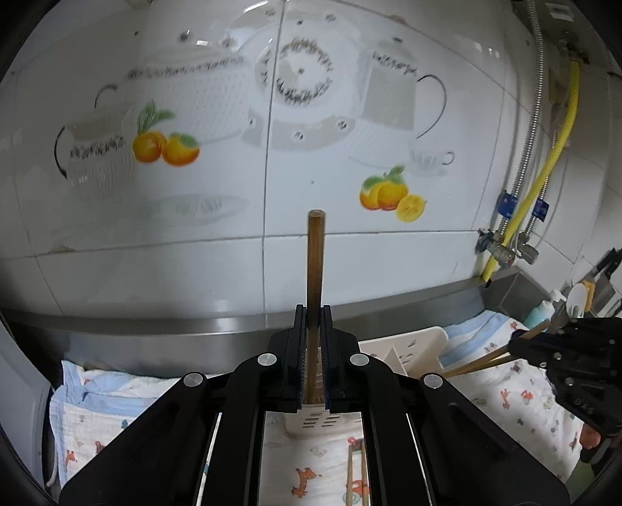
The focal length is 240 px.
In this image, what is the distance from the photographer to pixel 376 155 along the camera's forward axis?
0.748ft

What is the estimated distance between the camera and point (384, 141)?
0.727 feet

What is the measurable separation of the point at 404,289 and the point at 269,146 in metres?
0.290

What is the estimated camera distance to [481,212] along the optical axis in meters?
0.327

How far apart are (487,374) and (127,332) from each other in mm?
601

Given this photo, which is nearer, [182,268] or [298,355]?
[298,355]

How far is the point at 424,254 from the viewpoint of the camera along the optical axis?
332 millimetres

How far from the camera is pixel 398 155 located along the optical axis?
0.769 ft

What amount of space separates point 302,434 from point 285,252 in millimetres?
234

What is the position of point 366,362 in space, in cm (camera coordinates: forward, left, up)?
(7.7, -1.9, -3.9)

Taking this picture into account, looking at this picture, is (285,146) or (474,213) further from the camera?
(474,213)

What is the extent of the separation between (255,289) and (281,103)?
0.661 feet

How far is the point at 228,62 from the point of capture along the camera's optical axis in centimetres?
14.3

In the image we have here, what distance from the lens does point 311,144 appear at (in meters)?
0.205

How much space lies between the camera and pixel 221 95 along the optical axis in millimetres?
158

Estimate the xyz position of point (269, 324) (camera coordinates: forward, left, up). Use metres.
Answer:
(0.283, 0.054, -0.090)

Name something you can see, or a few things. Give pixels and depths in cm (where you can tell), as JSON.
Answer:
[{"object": "wooden chopstick", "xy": [315, 265]}, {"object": "cream slotted utensil holder", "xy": [408, 346], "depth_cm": 26.4}]

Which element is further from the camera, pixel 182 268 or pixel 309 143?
pixel 182 268
